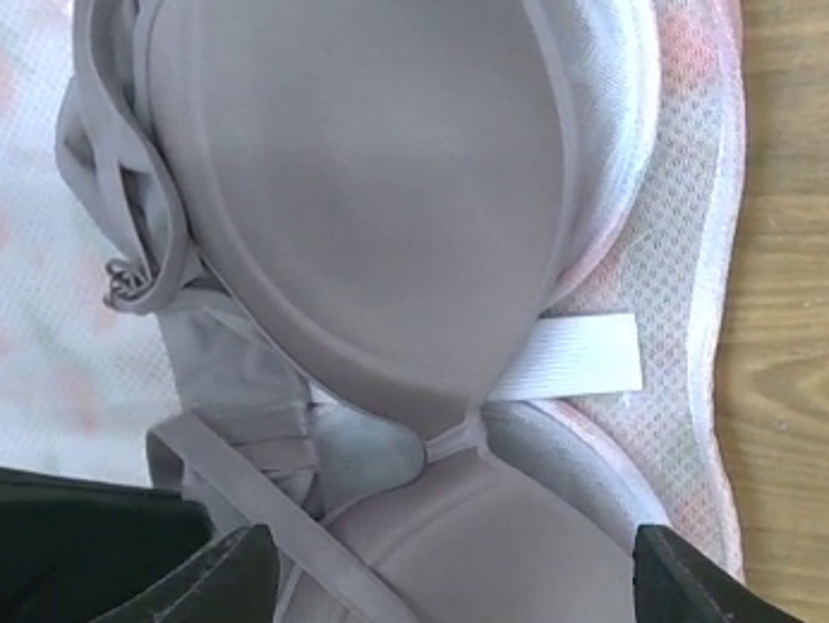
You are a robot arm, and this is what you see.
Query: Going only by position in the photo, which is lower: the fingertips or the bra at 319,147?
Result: the fingertips
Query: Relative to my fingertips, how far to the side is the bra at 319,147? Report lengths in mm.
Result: left by 38
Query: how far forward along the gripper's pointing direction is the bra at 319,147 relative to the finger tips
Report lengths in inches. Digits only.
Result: 5.4
